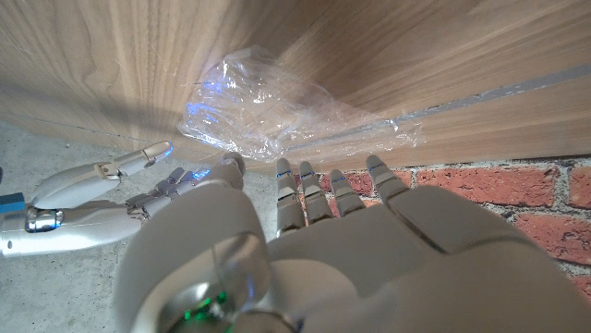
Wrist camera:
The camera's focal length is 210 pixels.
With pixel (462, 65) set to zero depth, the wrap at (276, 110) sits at 9.8 cm.
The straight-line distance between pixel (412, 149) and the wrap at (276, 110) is 24.3 cm.
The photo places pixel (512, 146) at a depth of 28.3 cm.
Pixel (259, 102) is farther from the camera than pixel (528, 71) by 8.2 cm.
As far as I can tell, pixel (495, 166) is 35.6 cm from the camera.
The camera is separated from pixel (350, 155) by 42.6 cm.
